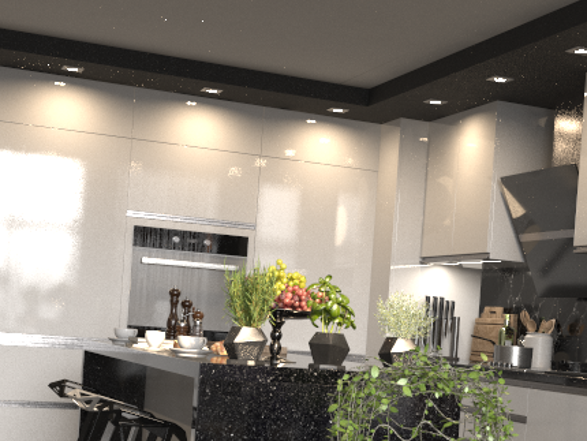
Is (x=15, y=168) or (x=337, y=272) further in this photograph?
(x=337, y=272)

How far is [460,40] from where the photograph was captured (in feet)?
18.2

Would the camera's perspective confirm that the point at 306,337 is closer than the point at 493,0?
No

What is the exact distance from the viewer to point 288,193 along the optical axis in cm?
715

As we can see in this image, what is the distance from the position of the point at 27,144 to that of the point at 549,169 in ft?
9.21

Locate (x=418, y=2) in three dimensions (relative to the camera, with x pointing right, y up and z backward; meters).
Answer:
(0.52, 0.89, -5.01)

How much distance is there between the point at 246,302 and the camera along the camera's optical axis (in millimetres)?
3943

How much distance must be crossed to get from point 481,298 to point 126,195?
2.15 meters

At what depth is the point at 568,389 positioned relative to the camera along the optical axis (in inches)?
198

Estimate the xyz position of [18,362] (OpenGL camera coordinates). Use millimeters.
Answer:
(-1465, -772, -6608)

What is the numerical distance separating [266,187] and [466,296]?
1347 millimetres

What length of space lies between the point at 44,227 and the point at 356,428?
4.88m

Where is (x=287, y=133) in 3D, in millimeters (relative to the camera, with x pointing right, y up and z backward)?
(-27, 504, -7166)

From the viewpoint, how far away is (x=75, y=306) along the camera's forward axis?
6721 millimetres

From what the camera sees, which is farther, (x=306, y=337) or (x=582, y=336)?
(x=306, y=337)

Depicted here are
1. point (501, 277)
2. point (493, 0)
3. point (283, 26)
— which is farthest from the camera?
point (501, 277)

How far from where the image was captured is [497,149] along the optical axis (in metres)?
6.30

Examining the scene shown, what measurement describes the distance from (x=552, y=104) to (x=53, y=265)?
282cm

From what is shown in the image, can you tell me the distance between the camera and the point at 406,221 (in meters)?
7.05

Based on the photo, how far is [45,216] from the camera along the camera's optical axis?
22.0 ft

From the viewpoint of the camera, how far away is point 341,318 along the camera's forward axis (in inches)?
156

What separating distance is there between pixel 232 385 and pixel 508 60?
2404 millimetres

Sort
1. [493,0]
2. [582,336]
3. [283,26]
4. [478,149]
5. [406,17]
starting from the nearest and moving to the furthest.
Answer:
1. [493,0]
2. [406,17]
3. [283,26]
4. [582,336]
5. [478,149]
